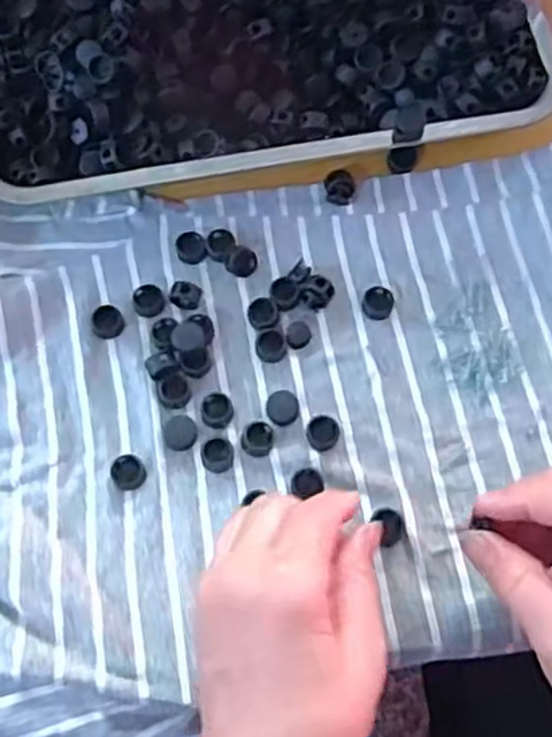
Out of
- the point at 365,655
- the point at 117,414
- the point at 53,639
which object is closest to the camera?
the point at 365,655

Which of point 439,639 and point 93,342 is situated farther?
point 93,342

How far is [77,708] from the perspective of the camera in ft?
1.27

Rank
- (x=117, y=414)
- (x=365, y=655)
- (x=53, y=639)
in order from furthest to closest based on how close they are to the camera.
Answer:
(x=117, y=414) > (x=53, y=639) > (x=365, y=655)

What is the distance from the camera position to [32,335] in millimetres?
445

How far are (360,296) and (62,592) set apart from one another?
0.22 meters

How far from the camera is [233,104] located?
47.6 centimetres

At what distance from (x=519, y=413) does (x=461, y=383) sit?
0.108 ft

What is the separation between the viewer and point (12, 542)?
1.306 ft

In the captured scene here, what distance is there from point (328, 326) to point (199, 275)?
79 mm

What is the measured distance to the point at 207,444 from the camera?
0.42 m

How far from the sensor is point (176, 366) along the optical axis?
0.43 m

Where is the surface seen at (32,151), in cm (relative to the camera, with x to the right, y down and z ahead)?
(-14.1, -12.5, 45.9)

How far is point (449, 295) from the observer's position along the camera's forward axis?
0.45 m

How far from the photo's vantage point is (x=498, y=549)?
1.153ft

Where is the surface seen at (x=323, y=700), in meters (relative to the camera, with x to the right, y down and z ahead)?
(0.017, 0.122, 0.308)

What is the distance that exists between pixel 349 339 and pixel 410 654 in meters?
0.16

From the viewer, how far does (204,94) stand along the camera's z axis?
469 mm

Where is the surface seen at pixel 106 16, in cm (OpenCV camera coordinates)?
(-9.5, -19.7, 44.2)

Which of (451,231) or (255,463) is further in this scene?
(451,231)

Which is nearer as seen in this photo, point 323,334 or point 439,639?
point 439,639

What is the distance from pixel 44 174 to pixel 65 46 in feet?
0.24

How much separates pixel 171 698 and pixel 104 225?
25.6 centimetres
